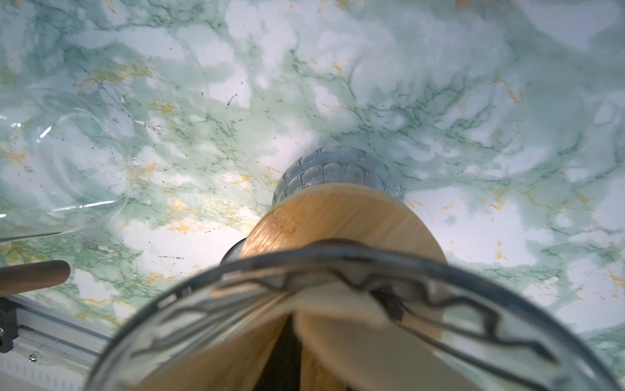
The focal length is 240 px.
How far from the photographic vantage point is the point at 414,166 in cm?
19.1

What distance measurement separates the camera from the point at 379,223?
0.317 ft

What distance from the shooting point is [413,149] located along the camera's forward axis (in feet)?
0.614

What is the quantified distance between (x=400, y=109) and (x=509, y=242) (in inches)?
5.56

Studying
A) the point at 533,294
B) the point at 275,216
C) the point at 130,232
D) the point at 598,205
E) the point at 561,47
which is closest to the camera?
the point at 275,216

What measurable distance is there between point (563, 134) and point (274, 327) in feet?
0.770

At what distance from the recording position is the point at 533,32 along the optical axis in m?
0.153

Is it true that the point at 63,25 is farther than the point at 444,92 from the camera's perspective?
Yes

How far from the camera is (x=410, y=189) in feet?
0.643

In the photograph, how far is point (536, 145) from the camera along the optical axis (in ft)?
0.565

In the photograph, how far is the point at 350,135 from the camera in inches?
7.55

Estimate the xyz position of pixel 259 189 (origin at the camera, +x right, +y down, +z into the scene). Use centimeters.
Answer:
(-4.7, -0.5, 21.7)

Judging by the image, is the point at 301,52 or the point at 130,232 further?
the point at 130,232

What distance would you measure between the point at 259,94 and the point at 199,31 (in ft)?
0.213

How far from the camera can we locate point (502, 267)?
0.202 metres

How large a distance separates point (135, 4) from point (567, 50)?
32.5 cm

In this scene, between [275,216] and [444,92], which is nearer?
[275,216]

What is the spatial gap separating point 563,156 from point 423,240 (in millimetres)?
171

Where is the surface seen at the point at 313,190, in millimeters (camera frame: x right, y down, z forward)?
(1, -2, 99)

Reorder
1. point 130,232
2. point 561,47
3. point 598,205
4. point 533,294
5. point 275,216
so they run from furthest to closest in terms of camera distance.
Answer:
1. point 130,232
2. point 533,294
3. point 598,205
4. point 561,47
5. point 275,216

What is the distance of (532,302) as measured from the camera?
0.194 meters

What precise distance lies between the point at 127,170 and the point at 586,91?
38.0 centimetres

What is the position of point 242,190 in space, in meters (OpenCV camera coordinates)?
(-0.063, -0.005, 0.220)
